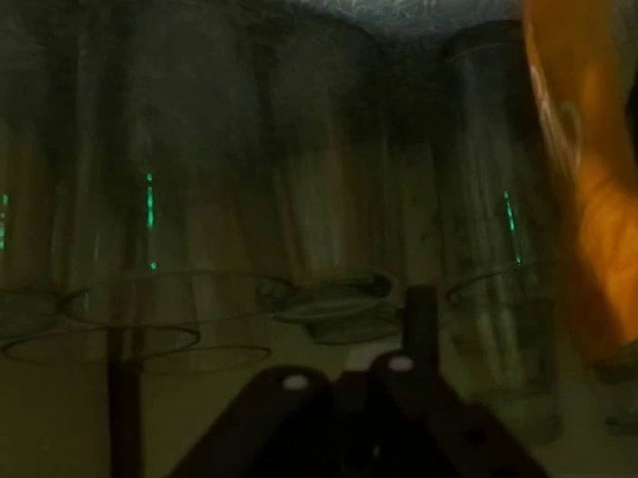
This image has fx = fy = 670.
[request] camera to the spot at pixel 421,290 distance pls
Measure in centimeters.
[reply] 15.9
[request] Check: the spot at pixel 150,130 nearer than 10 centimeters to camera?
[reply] no
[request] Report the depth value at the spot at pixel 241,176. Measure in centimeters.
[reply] 28.4
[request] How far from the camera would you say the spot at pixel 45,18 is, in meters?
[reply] 0.295
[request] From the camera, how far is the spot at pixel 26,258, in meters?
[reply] 0.266
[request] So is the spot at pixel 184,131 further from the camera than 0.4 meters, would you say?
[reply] no
